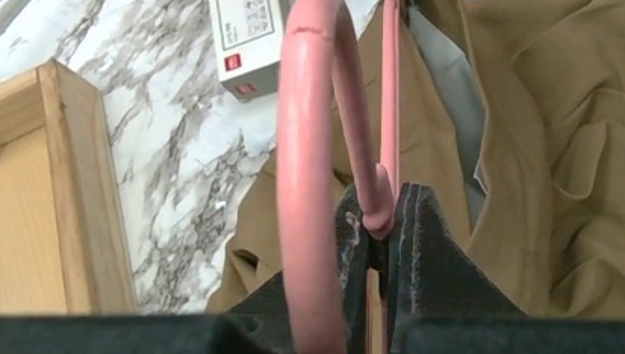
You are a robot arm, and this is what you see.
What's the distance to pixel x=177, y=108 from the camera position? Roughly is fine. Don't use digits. Fifty-four centimetres.
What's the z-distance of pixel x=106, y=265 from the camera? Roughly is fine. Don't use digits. Forty-seven centimetres.
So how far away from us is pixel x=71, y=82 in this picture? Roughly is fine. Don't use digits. Fifty-three centimetres.
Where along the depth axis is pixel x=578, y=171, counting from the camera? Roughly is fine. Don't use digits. Thirty-six centimetres.
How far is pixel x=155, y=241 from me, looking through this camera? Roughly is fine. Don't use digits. Fifty centimetres.
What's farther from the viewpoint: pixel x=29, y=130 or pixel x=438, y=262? Pixel x=29, y=130.
